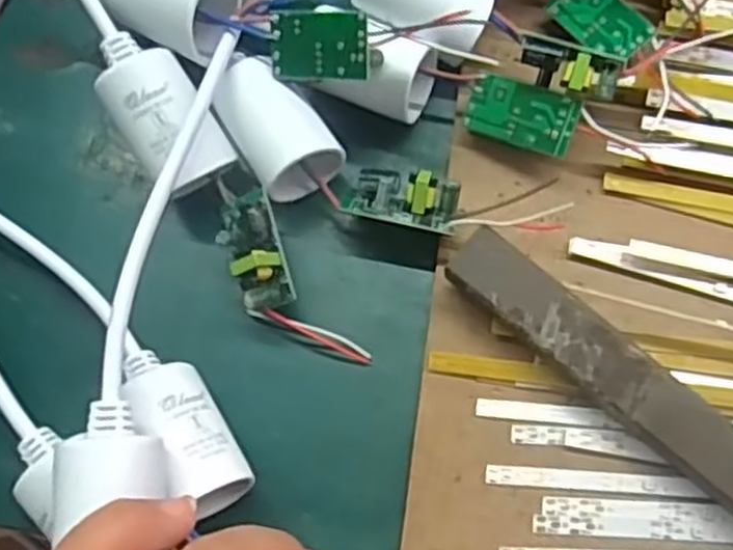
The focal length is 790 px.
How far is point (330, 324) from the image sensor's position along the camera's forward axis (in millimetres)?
271

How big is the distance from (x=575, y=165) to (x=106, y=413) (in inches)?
6.80

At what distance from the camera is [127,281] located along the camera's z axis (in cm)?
23.5

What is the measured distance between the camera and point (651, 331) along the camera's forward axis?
0.849 ft

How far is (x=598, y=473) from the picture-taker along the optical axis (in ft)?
0.81

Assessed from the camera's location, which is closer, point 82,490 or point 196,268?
point 82,490

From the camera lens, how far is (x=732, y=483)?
0.741 feet

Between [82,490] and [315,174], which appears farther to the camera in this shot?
[315,174]

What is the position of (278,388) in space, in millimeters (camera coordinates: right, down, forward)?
(-28, 39, 269)

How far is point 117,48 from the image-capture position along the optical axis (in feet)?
0.88

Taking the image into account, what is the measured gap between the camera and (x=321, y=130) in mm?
272

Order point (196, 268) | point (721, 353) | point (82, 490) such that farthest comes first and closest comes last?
1. point (196, 268)
2. point (721, 353)
3. point (82, 490)

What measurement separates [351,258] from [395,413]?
0.183 feet

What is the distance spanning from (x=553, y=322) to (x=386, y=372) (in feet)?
0.19

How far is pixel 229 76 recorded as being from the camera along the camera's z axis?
271 mm

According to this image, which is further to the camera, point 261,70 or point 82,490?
point 261,70

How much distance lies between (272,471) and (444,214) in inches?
4.00

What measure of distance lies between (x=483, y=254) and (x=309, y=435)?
82 mm

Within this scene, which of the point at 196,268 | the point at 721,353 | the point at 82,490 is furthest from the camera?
the point at 196,268

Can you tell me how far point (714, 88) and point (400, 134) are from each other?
111 mm

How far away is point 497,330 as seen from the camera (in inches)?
10.28

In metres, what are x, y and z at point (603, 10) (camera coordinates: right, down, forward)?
(0.085, -0.093, 0.279)

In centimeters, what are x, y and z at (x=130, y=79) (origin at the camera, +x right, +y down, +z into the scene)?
(-7.3, -6.1, 26.2)
